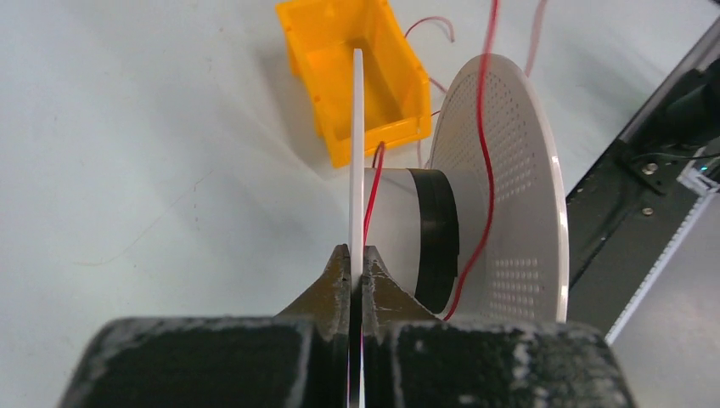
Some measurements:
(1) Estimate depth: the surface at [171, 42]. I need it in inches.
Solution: 17.7 inches
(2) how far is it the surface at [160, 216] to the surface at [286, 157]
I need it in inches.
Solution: 5.8 inches
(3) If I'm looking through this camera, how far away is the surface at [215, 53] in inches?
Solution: 17.7 inches
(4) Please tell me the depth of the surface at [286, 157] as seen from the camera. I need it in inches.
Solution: 16.5 inches
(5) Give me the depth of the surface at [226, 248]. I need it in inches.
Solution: 15.1 inches
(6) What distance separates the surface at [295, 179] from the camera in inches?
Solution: 16.2 inches
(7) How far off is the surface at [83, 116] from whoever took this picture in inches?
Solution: 16.2 inches
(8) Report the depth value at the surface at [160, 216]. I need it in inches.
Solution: 15.3 inches
